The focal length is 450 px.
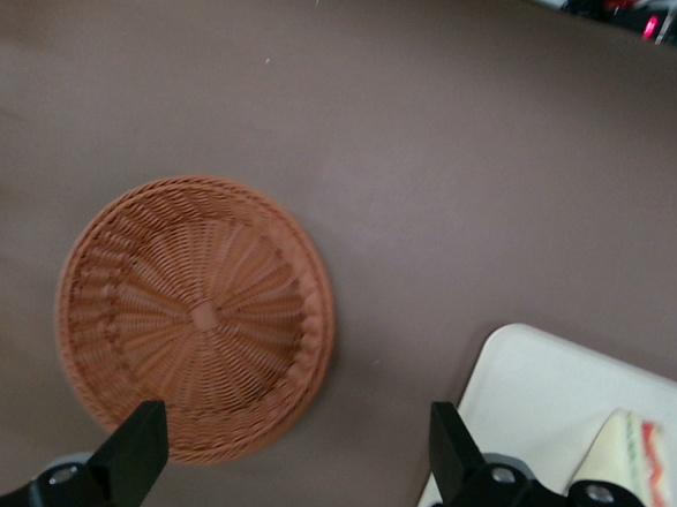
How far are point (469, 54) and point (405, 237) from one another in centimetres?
20.9

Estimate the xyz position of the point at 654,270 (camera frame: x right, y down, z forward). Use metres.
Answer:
(0.329, 0.018, 0.465)

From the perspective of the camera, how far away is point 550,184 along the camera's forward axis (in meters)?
0.476

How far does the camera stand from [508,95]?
0.481 metres

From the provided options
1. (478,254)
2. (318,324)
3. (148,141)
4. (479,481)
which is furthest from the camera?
(148,141)

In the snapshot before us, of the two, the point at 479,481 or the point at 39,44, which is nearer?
the point at 479,481

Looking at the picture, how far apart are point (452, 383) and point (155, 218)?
37.0cm

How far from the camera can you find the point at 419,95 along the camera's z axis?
489 mm

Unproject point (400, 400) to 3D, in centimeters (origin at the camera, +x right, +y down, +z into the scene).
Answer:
(6.8, 16.1, 48.5)

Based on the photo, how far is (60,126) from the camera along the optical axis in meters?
0.524

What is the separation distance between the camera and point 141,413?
0.133m

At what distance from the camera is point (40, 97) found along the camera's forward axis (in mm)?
526

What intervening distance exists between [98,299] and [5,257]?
0.481ft

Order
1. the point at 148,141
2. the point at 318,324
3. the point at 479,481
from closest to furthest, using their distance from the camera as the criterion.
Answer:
the point at 479,481 < the point at 318,324 < the point at 148,141

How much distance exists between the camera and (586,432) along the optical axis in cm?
46.6

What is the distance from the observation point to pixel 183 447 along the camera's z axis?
44.9 centimetres

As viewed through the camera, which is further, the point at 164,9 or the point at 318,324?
the point at 164,9

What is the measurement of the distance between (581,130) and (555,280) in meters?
0.160

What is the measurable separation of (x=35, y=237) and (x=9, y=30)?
0.247 metres

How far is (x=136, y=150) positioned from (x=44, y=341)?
0.252m

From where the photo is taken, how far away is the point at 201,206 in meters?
0.484

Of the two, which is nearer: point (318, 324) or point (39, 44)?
point (318, 324)

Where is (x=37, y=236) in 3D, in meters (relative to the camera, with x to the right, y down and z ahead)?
(-0.357, -0.020, 0.524)
